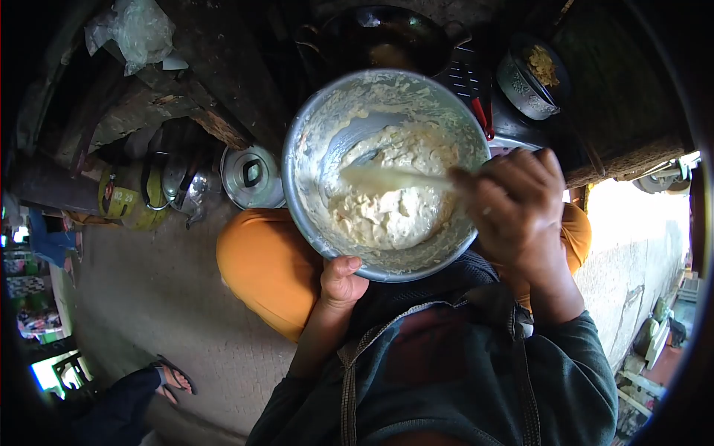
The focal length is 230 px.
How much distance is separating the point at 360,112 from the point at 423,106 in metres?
0.085

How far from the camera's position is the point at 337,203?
286 millimetres

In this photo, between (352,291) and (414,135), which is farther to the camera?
(414,135)

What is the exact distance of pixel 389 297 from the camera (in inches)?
11.30

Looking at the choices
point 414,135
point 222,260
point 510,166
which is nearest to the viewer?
point 510,166

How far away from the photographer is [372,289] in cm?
28.8

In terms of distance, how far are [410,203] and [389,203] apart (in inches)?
1.07

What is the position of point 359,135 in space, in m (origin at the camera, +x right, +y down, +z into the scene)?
(0.005, -0.115, 0.296)

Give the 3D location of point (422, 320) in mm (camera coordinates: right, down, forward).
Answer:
(83, 126, 261)

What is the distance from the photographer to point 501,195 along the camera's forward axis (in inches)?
4.84

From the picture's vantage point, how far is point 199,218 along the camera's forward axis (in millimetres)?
566

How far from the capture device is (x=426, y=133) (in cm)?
29.7

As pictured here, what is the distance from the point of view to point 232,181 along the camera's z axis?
0.587 meters

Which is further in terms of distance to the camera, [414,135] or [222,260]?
[414,135]

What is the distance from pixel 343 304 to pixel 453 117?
271 mm

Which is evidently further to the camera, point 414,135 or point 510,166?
point 414,135

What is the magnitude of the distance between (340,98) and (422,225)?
0.607ft

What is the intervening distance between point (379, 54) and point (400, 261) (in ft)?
1.510

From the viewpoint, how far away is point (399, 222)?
279 mm

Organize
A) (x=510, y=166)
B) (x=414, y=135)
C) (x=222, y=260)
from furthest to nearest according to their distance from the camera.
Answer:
(x=414, y=135) > (x=222, y=260) > (x=510, y=166)

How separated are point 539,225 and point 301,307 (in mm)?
267

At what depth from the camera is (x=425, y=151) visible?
0.949ft

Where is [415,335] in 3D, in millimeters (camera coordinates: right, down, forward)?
(72, 138, 245)
